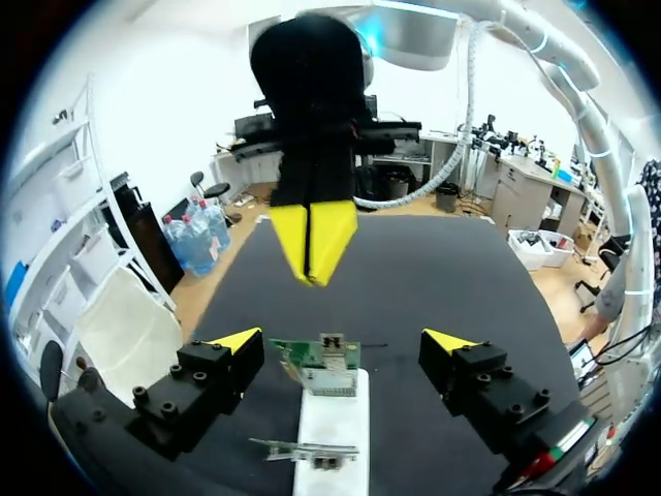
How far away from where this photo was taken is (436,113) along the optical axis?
2097 millimetres

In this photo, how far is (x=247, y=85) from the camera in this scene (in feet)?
7.10

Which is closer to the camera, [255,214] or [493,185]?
[493,185]

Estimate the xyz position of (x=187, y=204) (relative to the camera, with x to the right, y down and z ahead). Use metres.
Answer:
(-1.665, -0.528, 1.895)

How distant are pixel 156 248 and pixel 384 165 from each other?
8.034 feet

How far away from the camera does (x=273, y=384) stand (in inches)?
9.72

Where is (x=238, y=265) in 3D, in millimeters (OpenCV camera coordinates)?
(-228, 27, 445)

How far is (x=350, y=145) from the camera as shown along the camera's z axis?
0.13 metres

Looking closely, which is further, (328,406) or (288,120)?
(328,406)

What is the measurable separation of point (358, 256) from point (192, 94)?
8.861ft

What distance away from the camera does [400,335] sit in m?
0.30

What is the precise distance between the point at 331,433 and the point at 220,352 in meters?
0.21

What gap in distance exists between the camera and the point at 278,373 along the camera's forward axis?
0.856 ft

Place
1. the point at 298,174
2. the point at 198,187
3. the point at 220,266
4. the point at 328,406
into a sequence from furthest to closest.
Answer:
1. the point at 198,187
2. the point at 220,266
3. the point at 328,406
4. the point at 298,174

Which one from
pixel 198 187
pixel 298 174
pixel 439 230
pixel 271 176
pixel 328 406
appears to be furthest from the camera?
pixel 271 176

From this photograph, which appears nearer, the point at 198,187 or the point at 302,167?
the point at 302,167

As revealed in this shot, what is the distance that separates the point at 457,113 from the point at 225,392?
3.07m

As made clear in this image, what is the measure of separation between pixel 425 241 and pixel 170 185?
2325 millimetres

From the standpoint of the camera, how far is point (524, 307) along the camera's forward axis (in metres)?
0.30

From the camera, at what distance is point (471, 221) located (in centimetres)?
52.9

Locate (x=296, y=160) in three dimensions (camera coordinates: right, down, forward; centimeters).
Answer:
(-2.8, -5.8, 12.7)

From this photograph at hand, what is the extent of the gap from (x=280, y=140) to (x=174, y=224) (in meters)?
1.89

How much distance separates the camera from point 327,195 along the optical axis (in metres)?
0.11
